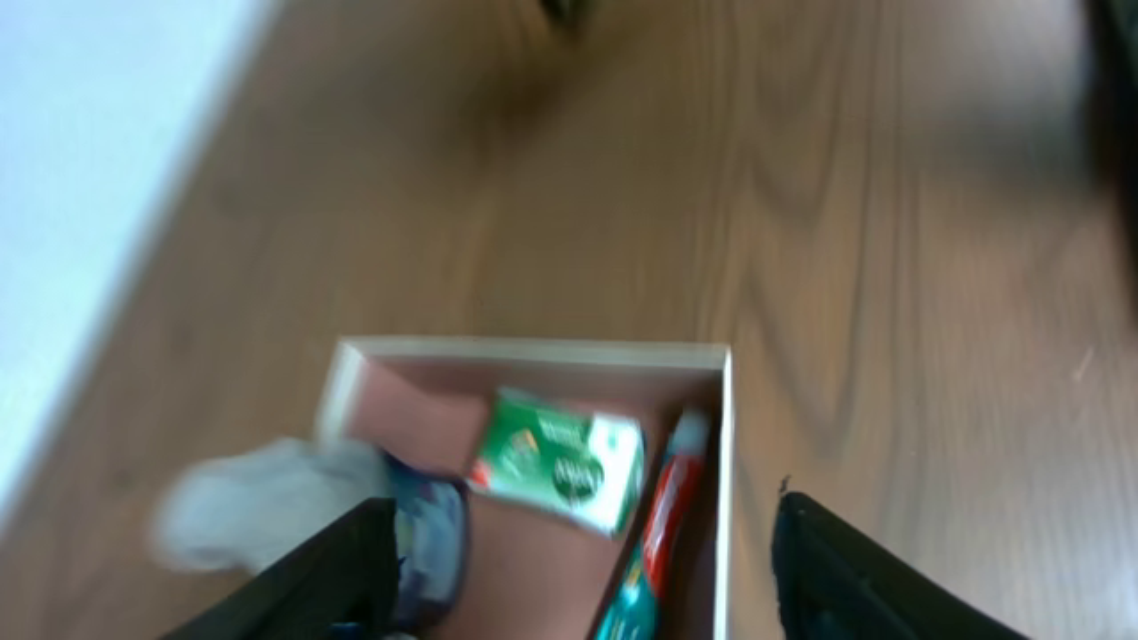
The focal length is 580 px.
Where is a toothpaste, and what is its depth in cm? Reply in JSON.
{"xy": [642, 589], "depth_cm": 28.1}
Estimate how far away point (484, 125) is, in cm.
46.5
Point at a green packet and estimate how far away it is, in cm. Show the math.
Location: (559, 463)
Edges: (487, 433), (641, 484)
Size in pixels = √((641 − 487)² + (484 − 433)²) = 162 px
Real size ≈ 8.9 cm
Distance = focal length × real size ÷ size in pixels = 580 × 8.9 ÷ 162 = 31.9 cm
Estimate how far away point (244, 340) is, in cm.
44.1
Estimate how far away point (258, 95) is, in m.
0.57
